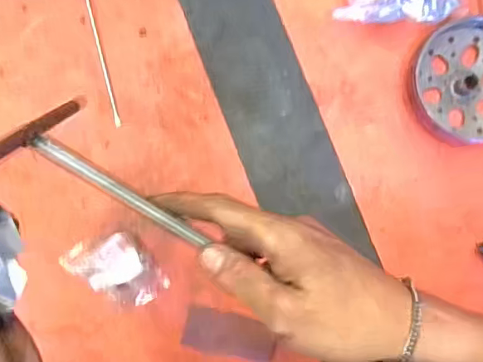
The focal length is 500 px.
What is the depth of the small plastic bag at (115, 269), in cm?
53.8
